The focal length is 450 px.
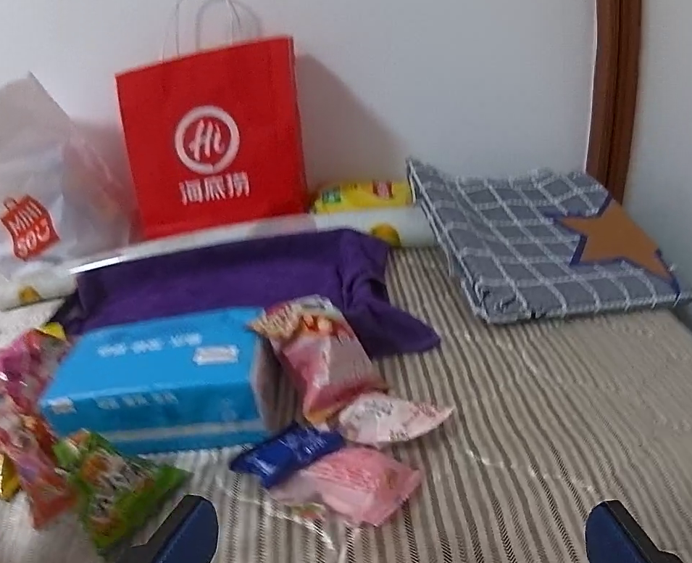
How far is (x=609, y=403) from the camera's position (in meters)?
0.268

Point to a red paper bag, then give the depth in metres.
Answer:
(211,143), 0.528 metres

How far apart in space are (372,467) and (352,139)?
0.531 metres

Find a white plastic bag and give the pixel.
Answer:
[23, 186]

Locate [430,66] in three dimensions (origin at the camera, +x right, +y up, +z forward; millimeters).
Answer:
(111, 319, 592)

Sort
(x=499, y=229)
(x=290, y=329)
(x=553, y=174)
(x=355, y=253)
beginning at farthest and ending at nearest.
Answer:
(x=553, y=174), (x=499, y=229), (x=355, y=253), (x=290, y=329)

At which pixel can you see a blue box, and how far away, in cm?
(161,382), 24.2 cm

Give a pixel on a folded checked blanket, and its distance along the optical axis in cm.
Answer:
[545,237], 47.1 cm

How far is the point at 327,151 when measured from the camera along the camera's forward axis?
0.650 metres

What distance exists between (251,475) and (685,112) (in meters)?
0.632

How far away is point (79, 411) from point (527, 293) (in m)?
0.360

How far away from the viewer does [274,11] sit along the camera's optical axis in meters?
0.547

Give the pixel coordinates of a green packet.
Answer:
(117, 484)

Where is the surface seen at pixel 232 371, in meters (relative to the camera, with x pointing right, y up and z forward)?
(-0.066, -0.049, 0.247)

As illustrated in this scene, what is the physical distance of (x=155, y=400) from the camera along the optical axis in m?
0.241

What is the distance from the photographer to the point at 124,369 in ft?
0.836

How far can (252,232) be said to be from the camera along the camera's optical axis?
521mm

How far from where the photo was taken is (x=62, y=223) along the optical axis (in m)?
0.518

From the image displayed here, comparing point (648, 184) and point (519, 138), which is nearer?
point (648, 184)

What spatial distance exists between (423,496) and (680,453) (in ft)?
0.585

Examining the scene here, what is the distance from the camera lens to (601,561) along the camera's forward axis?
0.079 metres

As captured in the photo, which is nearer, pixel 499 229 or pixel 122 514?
pixel 122 514
